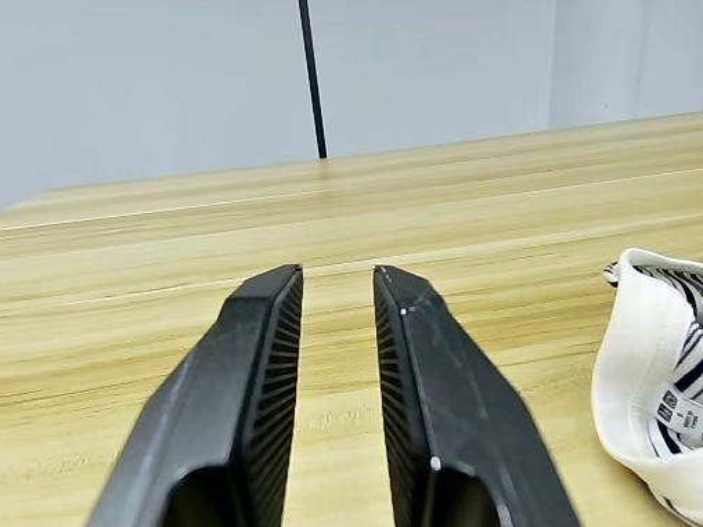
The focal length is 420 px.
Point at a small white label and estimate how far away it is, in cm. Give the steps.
Location: (680, 410)
Endpoints: (672, 430), (690, 399)
Apparent span = sqrt((690 - 672)**2 + (430 - 399)**2) = 36 px
True span ~ 1.2 cm
Distance = focal length * true span / apparent span = 420 * 1.2 / 36 = 14.0 cm
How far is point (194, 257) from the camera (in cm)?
37.7
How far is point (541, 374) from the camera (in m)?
0.192
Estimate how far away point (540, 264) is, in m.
0.294
